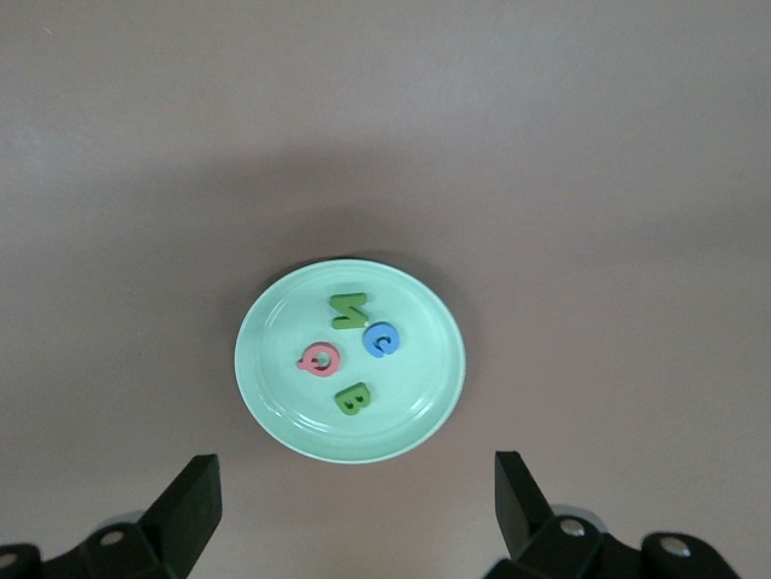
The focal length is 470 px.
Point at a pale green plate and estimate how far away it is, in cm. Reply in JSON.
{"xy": [416, 382], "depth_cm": 43.2}
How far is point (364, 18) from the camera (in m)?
0.336
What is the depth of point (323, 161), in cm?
36.9
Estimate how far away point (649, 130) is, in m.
0.364
